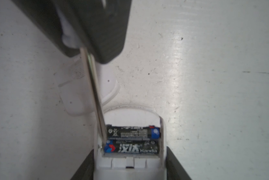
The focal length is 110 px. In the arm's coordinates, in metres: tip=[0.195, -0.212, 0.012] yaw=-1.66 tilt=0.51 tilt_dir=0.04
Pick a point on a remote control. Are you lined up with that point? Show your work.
Remote control: at (128, 168)
Where the gripper would land: (123, 153)
Error right in the picture ≈ 0.004 m
Error up in the picture ≈ -0.001 m
Picture right, in the arm's axes = (cos(yaw), sin(yaw)) = (cos(-1.66), sin(-1.66)) = (-0.089, -0.996)
Picture up, in the arm's axes = (-sin(yaw), cos(yaw)) = (0.996, -0.089)
Move = error right × picture right + error up × picture up = 0.004 × (-0.089, -0.996) + (-0.001) × (0.996, -0.089) = (-0.001, -0.004) m
Goal = tip + move = (0.195, -0.212) + (-0.001, -0.004) = (0.194, -0.216) m
Distance to move = √((-0.001)² + (-0.004)²) = 0.004 m
Lined up (within 0.02 m)? 0.004 < 0.02, so yes
